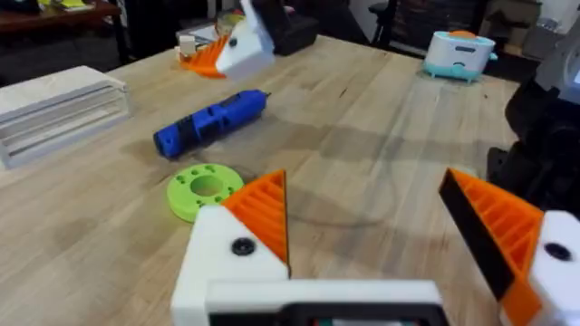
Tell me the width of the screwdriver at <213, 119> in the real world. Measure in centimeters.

5.2 cm

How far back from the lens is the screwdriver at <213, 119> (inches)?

18.7 in

